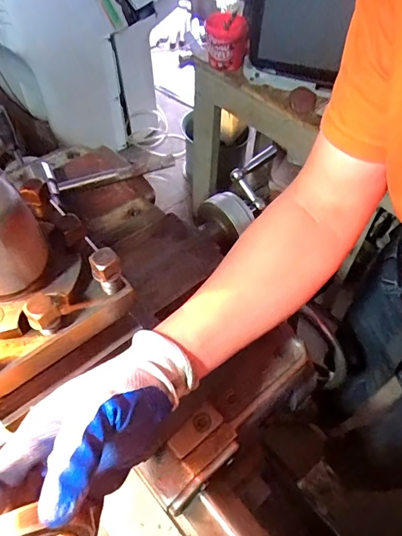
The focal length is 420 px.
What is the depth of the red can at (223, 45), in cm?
129.9
